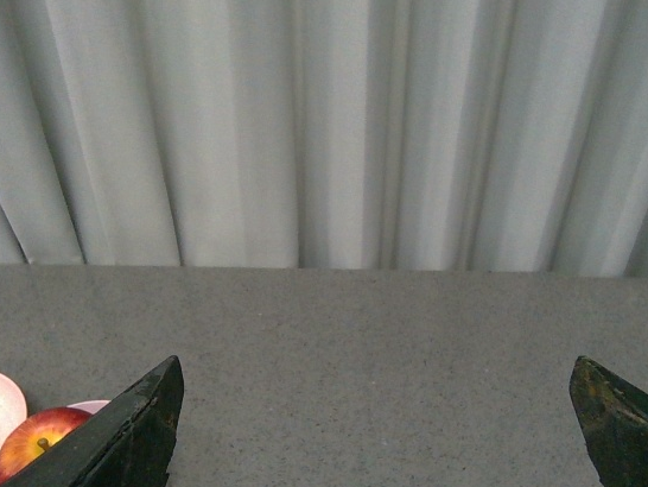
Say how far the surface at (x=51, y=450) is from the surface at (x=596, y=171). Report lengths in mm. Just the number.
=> 737
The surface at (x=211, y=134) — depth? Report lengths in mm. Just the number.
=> 612
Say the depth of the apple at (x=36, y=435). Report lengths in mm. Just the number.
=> 329
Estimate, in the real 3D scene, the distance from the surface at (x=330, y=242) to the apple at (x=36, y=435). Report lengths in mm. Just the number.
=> 440
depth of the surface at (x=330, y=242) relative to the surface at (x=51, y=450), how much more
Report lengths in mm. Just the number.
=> 618
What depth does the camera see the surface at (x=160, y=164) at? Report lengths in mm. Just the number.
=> 644
